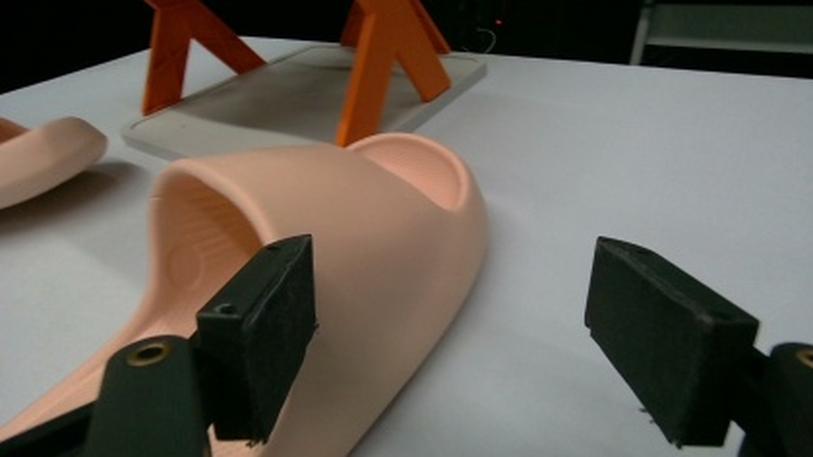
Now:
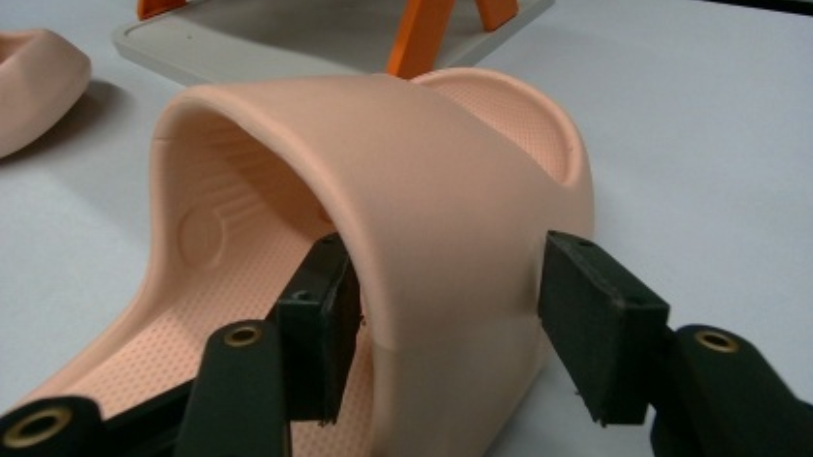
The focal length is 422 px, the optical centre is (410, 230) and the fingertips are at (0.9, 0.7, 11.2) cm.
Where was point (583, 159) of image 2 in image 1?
[472, 192]
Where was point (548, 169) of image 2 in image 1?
[440, 201]
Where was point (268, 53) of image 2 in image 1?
[245, 133]
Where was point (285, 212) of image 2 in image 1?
[249, 247]
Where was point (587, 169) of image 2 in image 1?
[478, 199]
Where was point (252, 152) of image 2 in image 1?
[221, 204]
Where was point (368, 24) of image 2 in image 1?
[330, 104]
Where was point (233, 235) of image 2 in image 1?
[209, 264]
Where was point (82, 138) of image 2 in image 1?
[94, 206]
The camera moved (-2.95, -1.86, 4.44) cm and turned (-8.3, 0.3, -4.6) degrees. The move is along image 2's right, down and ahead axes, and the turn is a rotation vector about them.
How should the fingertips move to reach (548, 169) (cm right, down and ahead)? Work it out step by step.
Same point in image 1: (440, 201)
Lens distortion: small
With the camera's turn undone = (440, 201) rotated by (8.3, -0.3, 4.6) degrees = (443, 141)
Disparity in x = 443 - 548 = -105 px
Pixels from centre = 443 - 410 = 33 px
Depth = (focal length · move right - pixels from centre · move ahead) / disparity = (422 · (-2.95) - 33 · 4.44) / (-105) = (-1244.9 - 146.52) / (-105) = -1391.42 / (-105) = 13.3 cm
Right of the camera = (x - centre x) · depth / focal length = (548 - 410) · 13.3 / 422 = 4.3 cm
Down from the camera = (y - centre y) · depth / focal length = (169 - 230) · 13.3 / 422 = -1.9 cm
Offset = (right, down, depth) - fingertips = (4.3, -1.9, 13.3) - (0.9, 0.7, 11.2) = (3.4, -2.6, 2.1) cm
Would the fingertips close on that exact spot? no
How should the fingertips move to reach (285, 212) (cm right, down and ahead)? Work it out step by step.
Same point in image 1: (249, 247)
Lens distortion: small
With the camera's turn undone = (249, 247) rotated by (8.3, -0.3, 4.6) degrees = (247, 173)
Disparity in y = 173 - 212 = -39 px
Pixels from centre = 173 - 230 = -57 px
Depth = (focal length · move down - pixels from centre · move ahead) / disparity = (422 · (-1.86) - (-57) · 4.44) / (-39) = (-784.92 - (-253.08)) / (-39) = -531.84 / (-39) = 13.6 cm
Right of the camera = (x - centre x) · depth / focal length = (285 - 410) · 13.6 / 422 = -4.0 cm
Down from the camera = (y - centre y) · depth / focal length = (212 - 230) · 13.6 / 422 = -0.6 cm
Offset = (right, down, depth) - fingertips = (-4.0, -0.6, 13.6) - (0.9, 0.7, 11.2) = (-4.9, -1.3, 2.4) cm
Would the fingertips close on that exact spot? no
